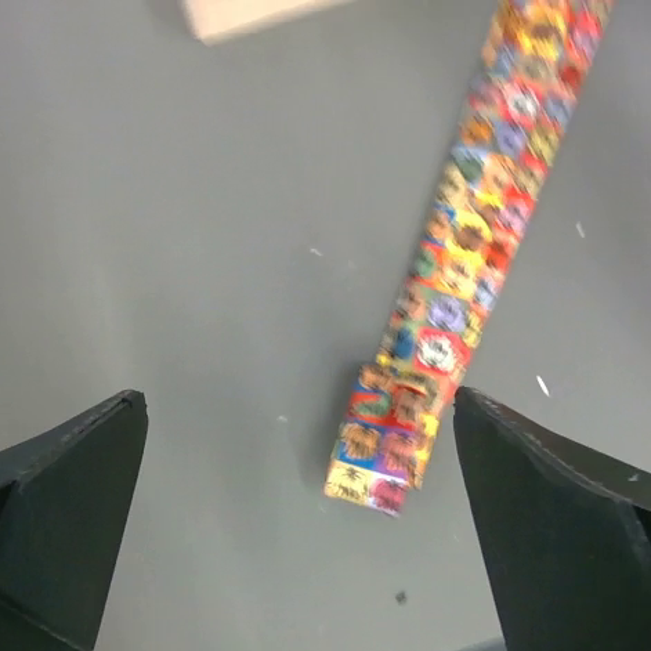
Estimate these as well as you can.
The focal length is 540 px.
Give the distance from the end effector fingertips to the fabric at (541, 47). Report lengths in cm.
27.2 centimeters

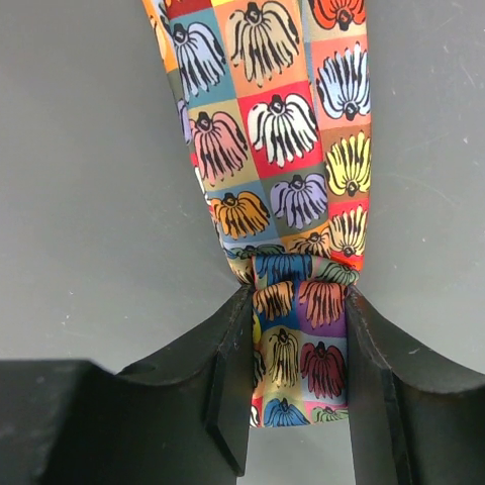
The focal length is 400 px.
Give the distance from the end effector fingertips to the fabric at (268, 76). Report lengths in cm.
7.8 centimeters

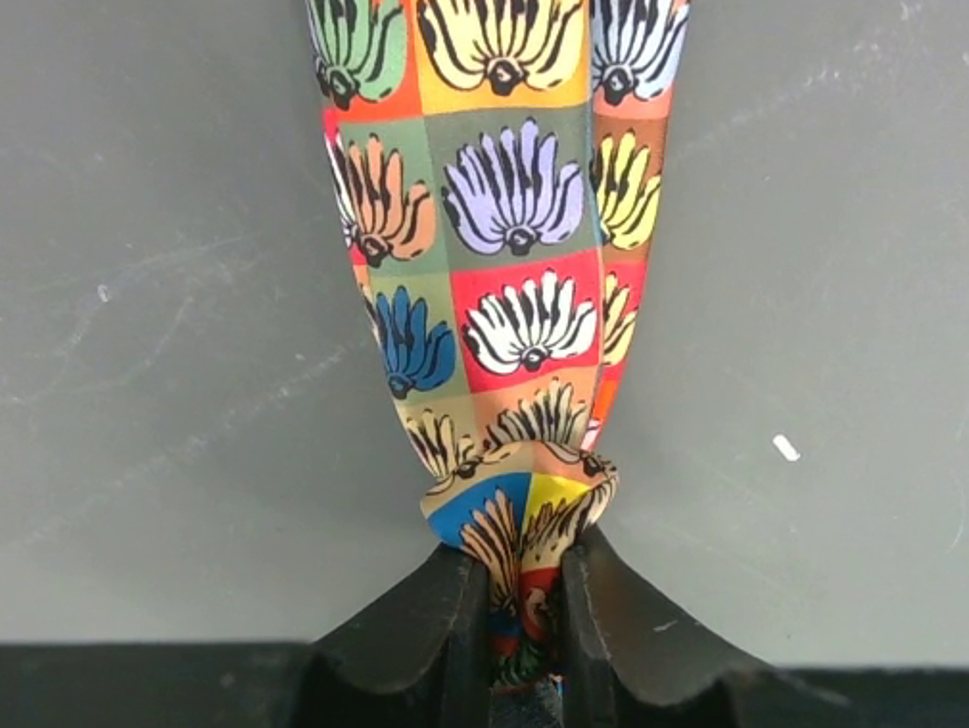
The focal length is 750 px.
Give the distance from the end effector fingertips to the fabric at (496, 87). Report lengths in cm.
8.4 centimeters

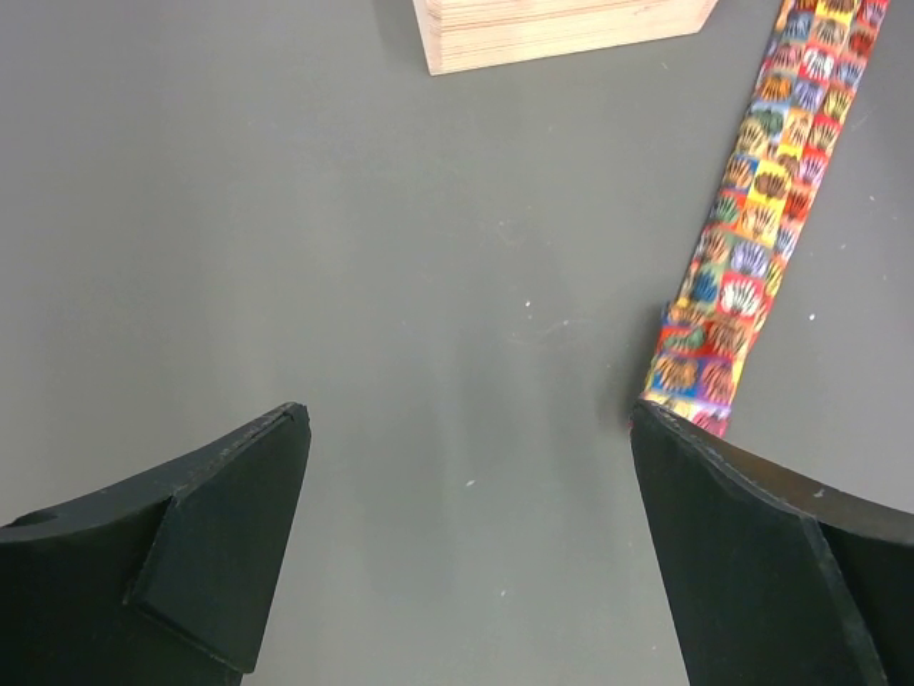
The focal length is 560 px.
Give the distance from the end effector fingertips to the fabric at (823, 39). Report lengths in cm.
33.1 centimeters

